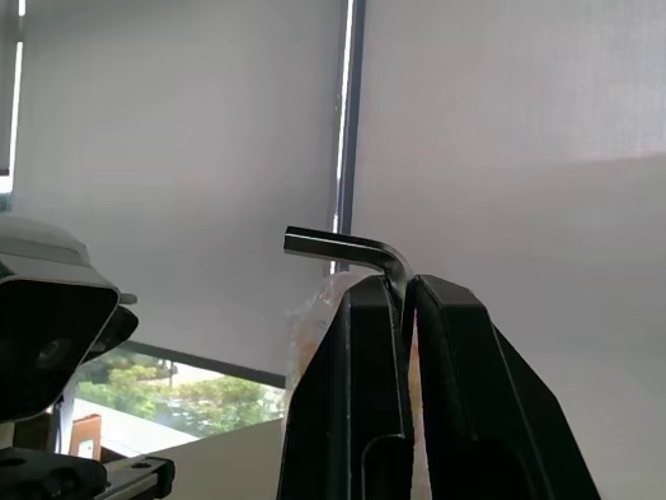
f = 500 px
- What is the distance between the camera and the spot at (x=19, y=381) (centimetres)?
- The depth is 11.8 centimetres.
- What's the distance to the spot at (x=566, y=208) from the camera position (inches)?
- It's 24.1 inches away.
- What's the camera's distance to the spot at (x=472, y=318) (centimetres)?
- 7.3 centimetres or so.
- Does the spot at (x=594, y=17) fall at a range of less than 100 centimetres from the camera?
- Yes.
